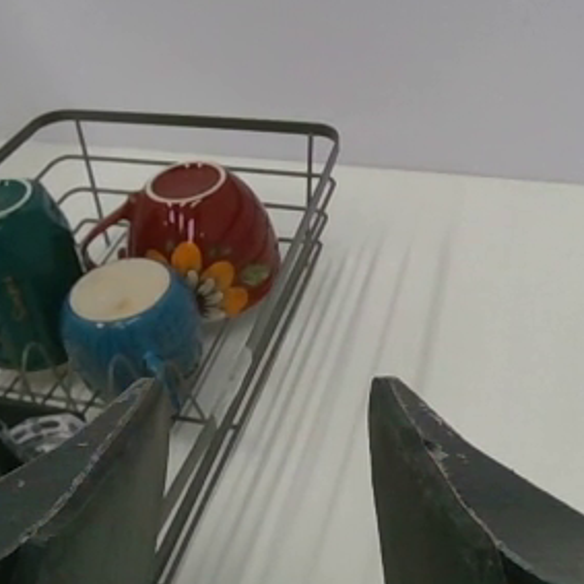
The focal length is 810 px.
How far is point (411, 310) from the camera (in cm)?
58.0
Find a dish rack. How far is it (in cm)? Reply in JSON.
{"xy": [230, 374], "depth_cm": 54.3}
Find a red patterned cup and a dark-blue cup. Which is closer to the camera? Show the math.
Red patterned cup: at (197, 219), depth ≈ 52.8 cm
Dark-blue cup: at (128, 312), depth ≈ 47.2 cm
Comparison: 47.2 < 52.8
Answer: dark-blue cup
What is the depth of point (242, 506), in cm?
46.4
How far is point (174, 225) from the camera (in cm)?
52.9
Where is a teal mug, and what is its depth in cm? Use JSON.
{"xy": [13, 261], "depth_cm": 48.6}
